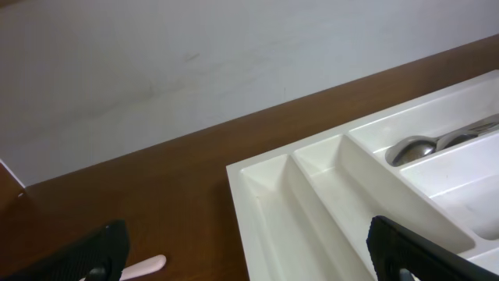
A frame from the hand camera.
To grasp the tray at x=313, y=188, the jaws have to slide right.
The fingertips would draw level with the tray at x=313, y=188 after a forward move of 17.3 cm.
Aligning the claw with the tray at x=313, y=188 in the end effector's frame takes 7.4 cm to the right and 10.9 cm down.
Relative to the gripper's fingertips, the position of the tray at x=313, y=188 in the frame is higher.
